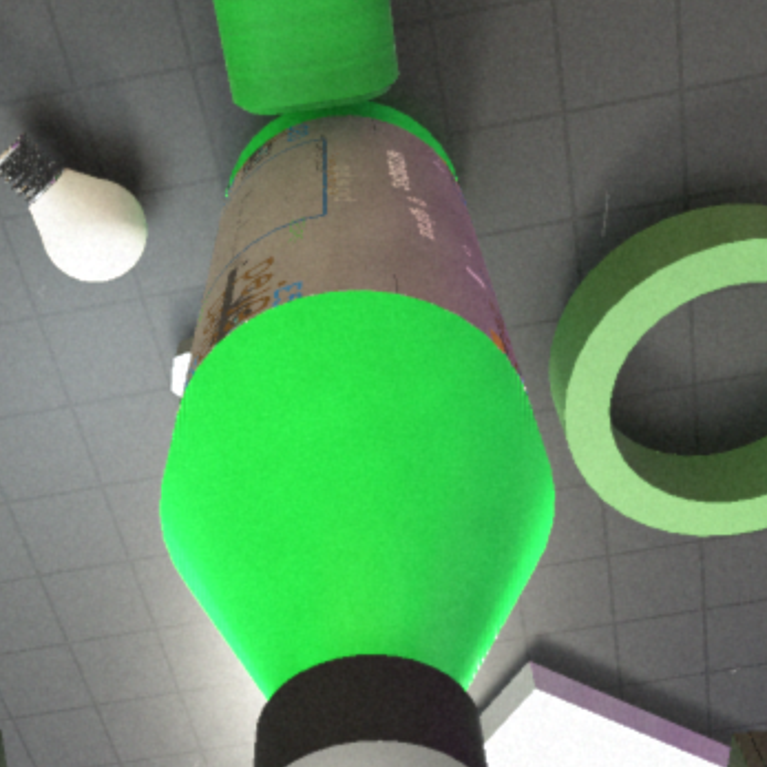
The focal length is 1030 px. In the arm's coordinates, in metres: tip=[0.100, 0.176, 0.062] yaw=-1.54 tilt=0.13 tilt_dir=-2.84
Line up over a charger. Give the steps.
Charger: at (303, 12)
Where the gripper would land: (364, 734)
Gap right in the image ~ -0.008 m
Gap up in the image ~ 0.064 m
Image right, in the arm's axes = (cos(yaw), sin(yaw)) = (cos(-1.54), sin(-1.54)) = (0.031, -1.000)
Image up, in the arm's axes = (-sin(yaw), cos(yaw)) = (1.000, 0.031)
Move = gap right * image right + gap up * image up = -0.008 * (0.031, -1.000) + 0.064 * (1.000, 0.031) = (0.064, 0.010) m
Target = tip + move = (0.100, 0.176) + (0.064, 0.010) = (0.164, 0.186) m
Length of the move = sqrt(0.064**2 + 0.010**2) = 0.065 m
Lined up already (within 0.02 m)? 0.065 >= 0.02, so no
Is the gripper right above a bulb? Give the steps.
Bulb: at (76, 213)
Where the gripper would land: (364, 734)
Gap right in the image ~ -0.069 m
Gap up in the image ~ 0.010 m
Image right, in the arm's axes = (cos(yaw), sin(yaw)) = (cos(-1.54), sin(-1.54)) = (0.031, -1.000)
Image up, in the arm's axes = (-sin(yaw), cos(yaw)) = (1.000, 0.031)
Move = gap right * image right + gap up * image up = -0.069 * (0.031, -1.000) + 0.010 * (1.000, 0.031) = (0.008, 0.069) m
Target = tip + move = (0.100, 0.176) + (0.008, 0.069) = (0.108, 0.245) m
Length of the move = sqrt(0.008**2 + 0.069**2) = 0.069 m
Lined up (within 0.02 m)? 0.069 >= 0.02, so no
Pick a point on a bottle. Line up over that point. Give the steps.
Bottle: at (356, 469)
Where the gripper would land: (364, 734)
Gap right in the image ~ 0.000 m
Gap up in the image ~ 0.023 m
Image right, in the arm's axes = (cos(yaw), sin(yaw)) = (cos(-1.54), sin(-1.54)) = (0.031, -1.000)
Image up, in the arm's axes = (-sin(yaw), cos(yaw)) = (1.000, 0.031)
Move = gap right * image right + gap up * image up = 0.000 * (0.031, -1.000) + 0.023 * (1.000, 0.031) = (0.023, 0.001) m
Target = tip + move = (0.100, 0.176) + (0.023, 0.001) = (0.123, 0.177) m
Length of the move = sqrt(0.023**2 + 0.001**2) = 0.023 m
Lined up already (within 0.02 m)? 0.023 >= 0.02, so no
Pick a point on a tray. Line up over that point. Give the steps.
Tray: at (597, 759)
Where the gripper would land: (364, 734)
Gap right in the image ~ 0.097 m
Gap up in the image ~ -0.229 m
Image right, in the arm's axes = (cos(yaw), sin(yaw)) = (cos(-1.54), sin(-1.54)) = (0.031, -1.000)
Image up, in the arm's axes = (-sin(yaw), cos(yaw)) = (1.000, 0.031)
Move = gap right * image right + gap up * image up = 0.097 * (0.031, -1.000) + (-0.229) * (1.000, 0.031) = (-0.226, -0.104) m
Target = tip + move = (0.100, 0.176) + (-0.226, -0.104) = (-0.126, 0.072) m
Length of the move = sqrt((-0.226)**2 + (-0.104)**2) = 0.249 m
Lined up already (within 0.02 m)? 0.249 >= 0.02, so no
